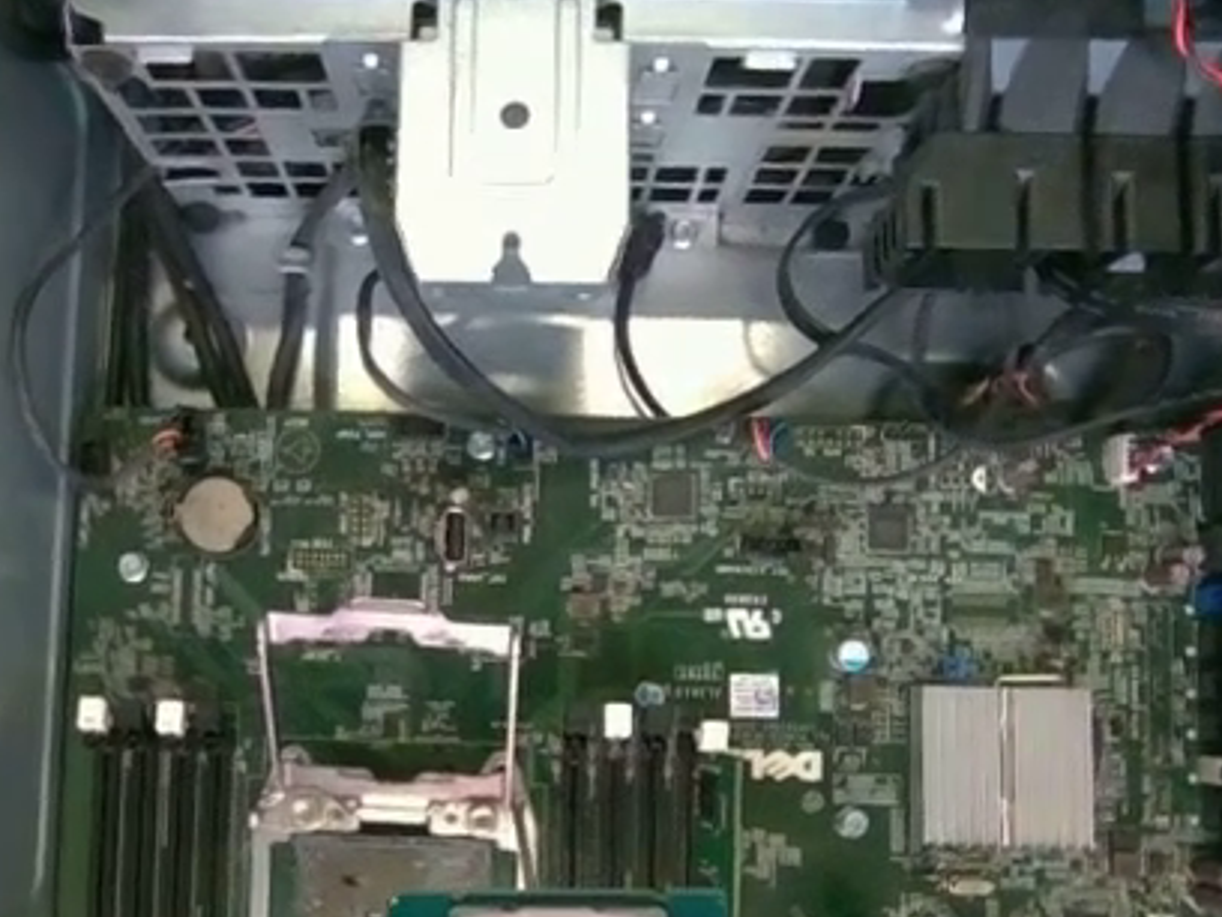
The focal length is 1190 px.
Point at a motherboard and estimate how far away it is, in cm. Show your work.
Position in the image: (393, 657)
Edges: (63, 781), (1209, 830)
Apparent size = sqrt((1209 - 63)^2 + (830 - 781)^2) = 1147 px
Real size: about 30.6 cm
Distance from the camera = focal length * real size / apparent size = 1190 * 30.6 / 1147 = 31.7 cm
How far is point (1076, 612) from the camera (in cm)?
31.7
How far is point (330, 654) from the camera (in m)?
0.321
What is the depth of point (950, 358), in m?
0.321
